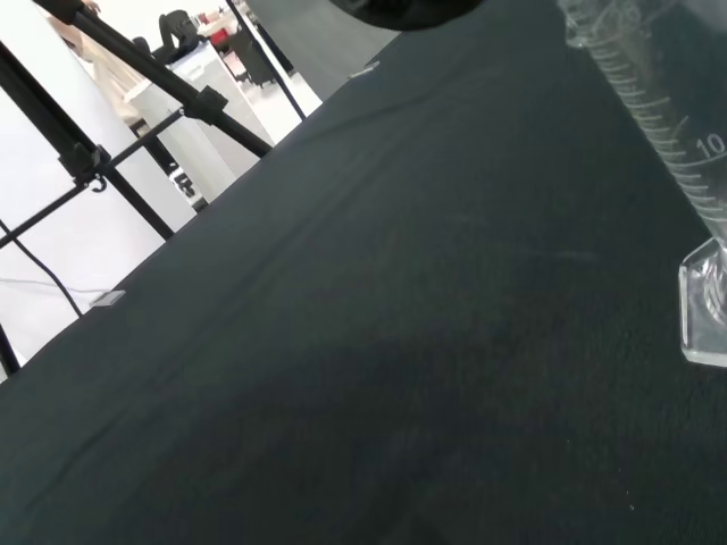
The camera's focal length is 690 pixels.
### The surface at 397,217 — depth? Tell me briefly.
42.9 cm from the camera.

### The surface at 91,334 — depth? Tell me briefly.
58.1 cm from the camera.

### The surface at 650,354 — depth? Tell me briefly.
22.4 cm from the camera.

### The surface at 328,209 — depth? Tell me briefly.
51.2 cm from the camera.

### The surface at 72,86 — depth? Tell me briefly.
279.4 cm from the camera.

